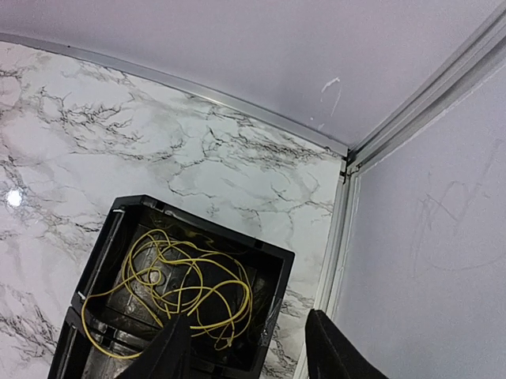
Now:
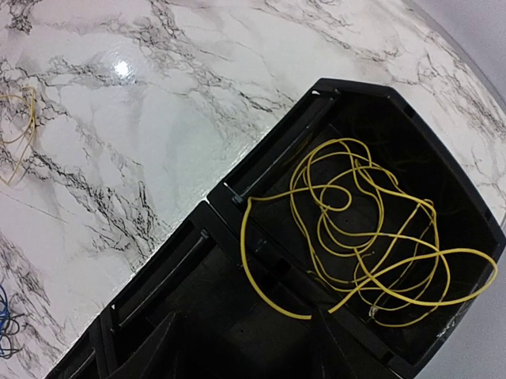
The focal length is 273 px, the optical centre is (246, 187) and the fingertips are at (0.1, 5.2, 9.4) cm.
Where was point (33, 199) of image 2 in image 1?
out of view
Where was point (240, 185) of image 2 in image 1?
[86, 289]
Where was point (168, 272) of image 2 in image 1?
[65, 358]
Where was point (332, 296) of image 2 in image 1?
[149, 340]
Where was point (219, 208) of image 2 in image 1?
[76, 308]
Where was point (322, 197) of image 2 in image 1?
[147, 277]
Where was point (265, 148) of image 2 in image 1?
[93, 262]
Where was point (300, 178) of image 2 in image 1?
[130, 270]
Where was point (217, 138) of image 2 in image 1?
[70, 261]
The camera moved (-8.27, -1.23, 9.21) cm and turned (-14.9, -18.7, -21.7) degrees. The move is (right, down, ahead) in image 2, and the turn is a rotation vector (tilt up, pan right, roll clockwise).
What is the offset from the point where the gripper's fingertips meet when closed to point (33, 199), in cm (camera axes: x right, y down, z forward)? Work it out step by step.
Match in image 1: out of view, so can't triangulate
Depth ≈ 20.5 cm
Right of the camera ≈ -20.3 cm
Down from the camera ≈ 1.1 cm
From the fingertips = (right, down, depth) - fingertips = (-20.3, 1.1, 20.5) - (0.1, 5.2, 9.4) = (-20.4, -4.1, 11.1) cm
Between the fingers? no
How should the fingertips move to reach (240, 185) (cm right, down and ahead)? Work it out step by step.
Match in image 1: (86, 289)
Lens distortion: too large to triangulate
Depth ≈ 17.1 cm
Right of the camera = (x - centre x) * depth / focal length = (240 - 246) * 17.1 / 273 = -0.4 cm
Down from the camera = (y - centre y) * depth / focal length = (185 - 187) * 17.1 / 273 = -0.1 cm
From the fingertips = (right, down, depth) - fingertips = (-0.4, -0.1, 17.1) - (0.1, 5.2, 9.4) = (-0.5, -5.3, 7.7) cm
Between the fingers? no
